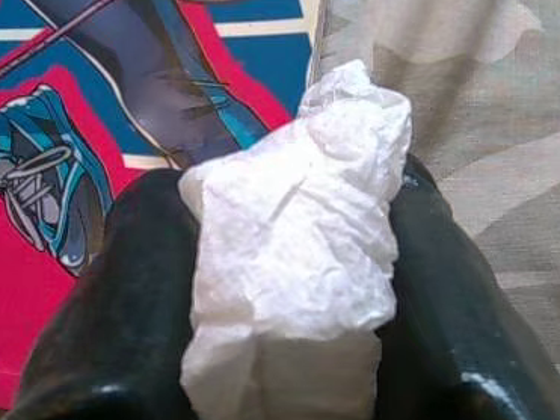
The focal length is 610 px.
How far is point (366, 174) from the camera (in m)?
0.065
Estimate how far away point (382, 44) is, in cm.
10.6
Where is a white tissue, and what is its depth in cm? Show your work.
Pixel: (296, 248)
Edges: (198, 264), (389, 281)
Size in the image = sqrt((389 - 198)^2 + (281 - 264)^2) = 192 px
Real size ≈ 1.9 cm
Depth = focal length * real size / size in the image = 610 * 1.9 / 192 = 6.0 cm
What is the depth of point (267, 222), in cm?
6.1
